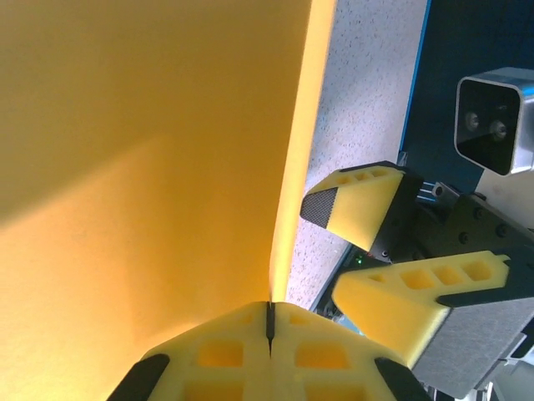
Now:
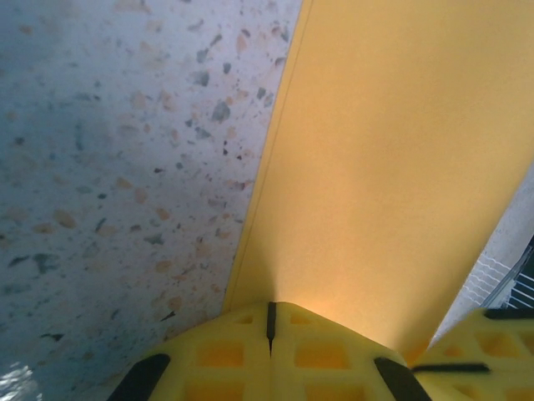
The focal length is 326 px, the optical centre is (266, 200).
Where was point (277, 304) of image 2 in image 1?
on the gripper
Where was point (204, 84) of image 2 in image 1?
out of view
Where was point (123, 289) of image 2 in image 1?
out of view
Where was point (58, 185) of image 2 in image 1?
out of view
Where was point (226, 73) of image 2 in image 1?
out of view
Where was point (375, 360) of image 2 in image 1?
on the gripper
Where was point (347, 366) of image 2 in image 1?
on the gripper
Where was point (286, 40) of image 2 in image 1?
out of view
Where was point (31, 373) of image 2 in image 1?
out of view
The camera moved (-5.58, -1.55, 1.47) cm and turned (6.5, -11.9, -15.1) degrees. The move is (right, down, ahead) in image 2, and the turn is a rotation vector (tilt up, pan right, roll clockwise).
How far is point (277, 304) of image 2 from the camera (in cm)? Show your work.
Match in image 1: it moves with the camera, so can't triangulate
Depth ≈ 8.6 cm
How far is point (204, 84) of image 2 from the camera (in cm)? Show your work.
Match in image 1: out of view, so can't triangulate
Depth ≈ 5.3 cm
